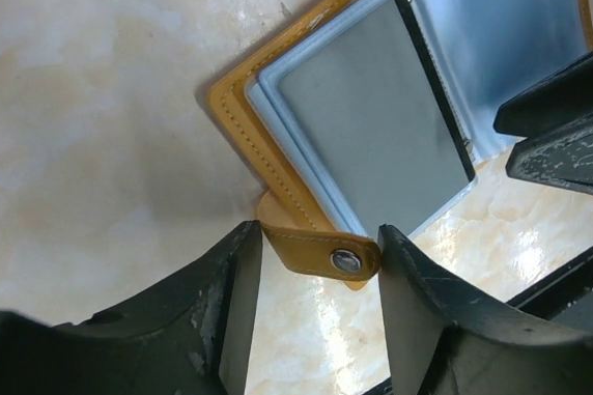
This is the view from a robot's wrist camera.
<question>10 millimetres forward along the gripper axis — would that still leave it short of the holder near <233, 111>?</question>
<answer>Yes.</answer>
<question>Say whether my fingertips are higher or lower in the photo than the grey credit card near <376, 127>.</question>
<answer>In the photo, the fingertips appear lower than the grey credit card near <376, 127>.</answer>
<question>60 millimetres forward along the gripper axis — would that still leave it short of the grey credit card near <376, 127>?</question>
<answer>No.</answer>
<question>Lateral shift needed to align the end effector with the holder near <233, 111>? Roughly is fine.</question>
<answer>Should be 26 millimetres left.</answer>
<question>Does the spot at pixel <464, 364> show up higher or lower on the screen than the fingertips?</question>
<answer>In the photo, the spot at pixel <464, 364> appears lower than the fingertips.</answer>
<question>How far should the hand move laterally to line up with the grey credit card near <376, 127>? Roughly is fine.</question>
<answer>Just about 21 millimetres right.</answer>
